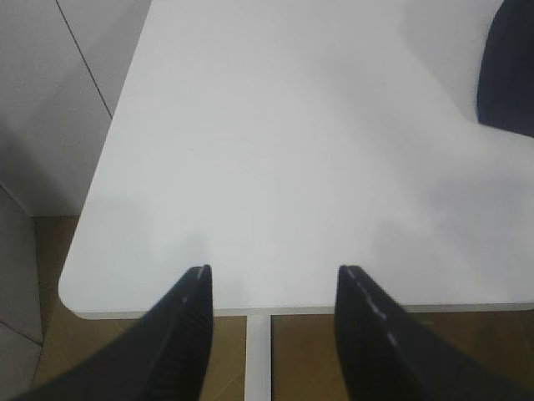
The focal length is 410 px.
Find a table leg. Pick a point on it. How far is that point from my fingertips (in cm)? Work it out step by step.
Where the fingertips would meet: at (276, 308), depth ≈ 12.0 cm
Table leg: at (259, 360), depth ≈ 98.4 cm
Forward = object depth - fingertip depth = 98.4 - 12.0 = 86.4 cm
Right of the fingertips ≈ -1.9 cm
Down from the fingertips ≈ 37.7 cm
Distance = √(forward² + right² + down²) = √(86.4² + (-1.9)² + 37.7²) = 94.3 cm
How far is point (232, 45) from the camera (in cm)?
54.7
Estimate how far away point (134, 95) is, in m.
0.49
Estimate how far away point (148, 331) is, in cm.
8.2
